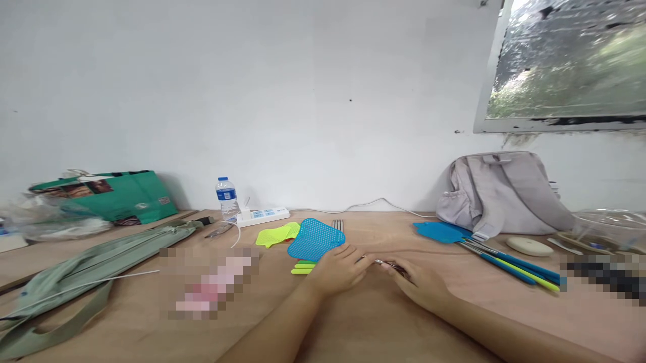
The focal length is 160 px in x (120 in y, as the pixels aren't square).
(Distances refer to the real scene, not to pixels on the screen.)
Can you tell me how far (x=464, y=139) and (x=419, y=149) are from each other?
0.565 feet

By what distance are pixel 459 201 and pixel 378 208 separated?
285mm

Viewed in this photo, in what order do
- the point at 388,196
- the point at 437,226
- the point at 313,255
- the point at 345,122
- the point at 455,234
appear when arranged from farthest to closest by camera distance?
the point at 388,196
the point at 345,122
the point at 437,226
the point at 455,234
the point at 313,255

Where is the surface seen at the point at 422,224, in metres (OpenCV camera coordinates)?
(0.339, 0.198, 0.575)

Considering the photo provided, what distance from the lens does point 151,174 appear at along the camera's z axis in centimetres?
70.6

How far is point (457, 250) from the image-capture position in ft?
1.423

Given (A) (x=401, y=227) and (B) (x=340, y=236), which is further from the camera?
(A) (x=401, y=227)

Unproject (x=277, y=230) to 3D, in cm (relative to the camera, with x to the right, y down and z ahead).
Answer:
(-17.3, 21.5, 55.2)

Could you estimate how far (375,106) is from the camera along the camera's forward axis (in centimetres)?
61.1

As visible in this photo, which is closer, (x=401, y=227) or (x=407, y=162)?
(x=401, y=227)

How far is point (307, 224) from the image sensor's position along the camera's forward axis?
12.88 inches

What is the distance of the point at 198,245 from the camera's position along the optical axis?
49.0cm

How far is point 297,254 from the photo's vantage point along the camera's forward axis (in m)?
0.316

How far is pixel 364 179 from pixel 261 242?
489 millimetres

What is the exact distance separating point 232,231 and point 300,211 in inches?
10.71

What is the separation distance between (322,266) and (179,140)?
2.862 feet

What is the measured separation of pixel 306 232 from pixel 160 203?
783 mm

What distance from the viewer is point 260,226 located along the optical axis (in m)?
0.606

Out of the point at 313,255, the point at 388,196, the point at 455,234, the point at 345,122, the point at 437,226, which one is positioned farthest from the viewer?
the point at 388,196

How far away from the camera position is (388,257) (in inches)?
12.41

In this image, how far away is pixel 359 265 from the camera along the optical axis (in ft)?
0.917

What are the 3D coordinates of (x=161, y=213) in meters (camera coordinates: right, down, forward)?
(-0.722, 0.177, 0.701)
